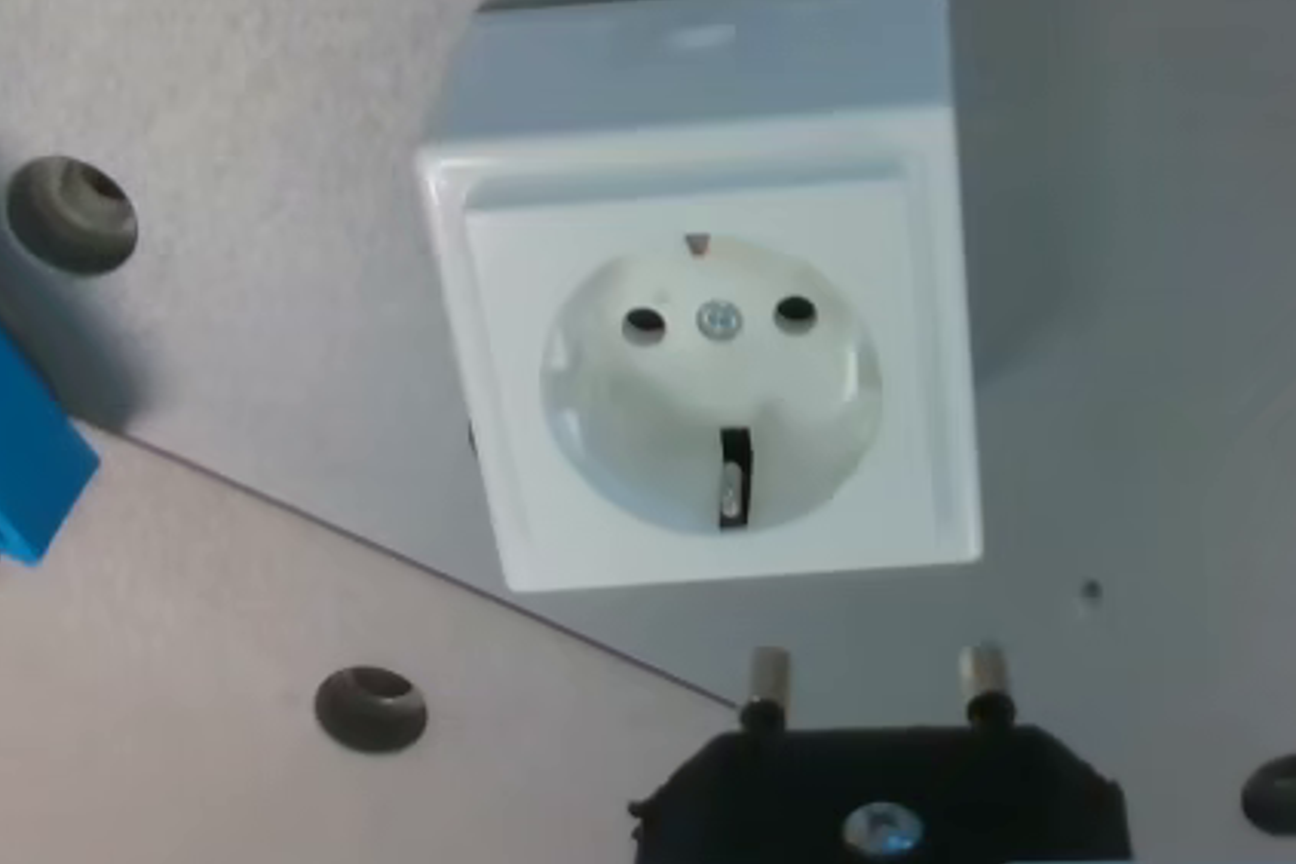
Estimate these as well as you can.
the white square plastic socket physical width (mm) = 60
